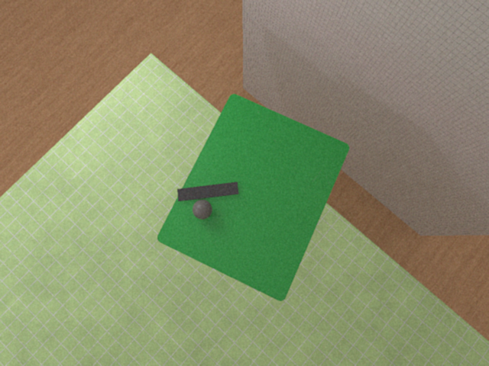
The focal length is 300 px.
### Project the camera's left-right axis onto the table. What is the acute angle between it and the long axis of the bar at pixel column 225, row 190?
approximately 7 deg

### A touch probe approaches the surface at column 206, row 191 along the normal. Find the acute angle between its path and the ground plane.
approximately 90 deg

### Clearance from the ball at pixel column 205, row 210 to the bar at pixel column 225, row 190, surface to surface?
approximately 1.0 centimetres

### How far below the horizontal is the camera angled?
approximately 80 deg

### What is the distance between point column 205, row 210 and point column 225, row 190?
approximately 7.2 centimetres

